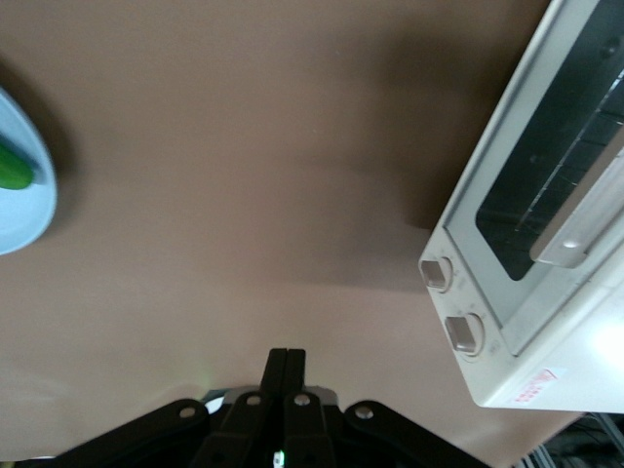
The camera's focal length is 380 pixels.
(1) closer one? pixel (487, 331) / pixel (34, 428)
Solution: Of pixel (487, 331) and pixel (34, 428), the shallower in depth is pixel (487, 331).
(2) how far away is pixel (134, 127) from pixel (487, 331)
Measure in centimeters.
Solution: Straight-line distance, pixel (487, 331) to pixel (134, 127): 35.4 cm.
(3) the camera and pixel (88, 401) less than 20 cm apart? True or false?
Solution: False.
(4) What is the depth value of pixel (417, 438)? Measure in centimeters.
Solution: Pixel (417, 438) appears at a camera distance of 9.1 cm.
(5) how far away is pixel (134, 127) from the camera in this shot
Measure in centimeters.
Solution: Looking through the camera, pixel (134, 127) is about 33.9 cm away.
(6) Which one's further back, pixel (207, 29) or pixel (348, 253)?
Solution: For pixel (207, 29) versus pixel (348, 253), the deeper object is pixel (348, 253).
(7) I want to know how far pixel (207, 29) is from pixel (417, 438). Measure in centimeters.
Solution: Taking depth into account, pixel (207, 29) and pixel (417, 438) are 31.6 cm apart.
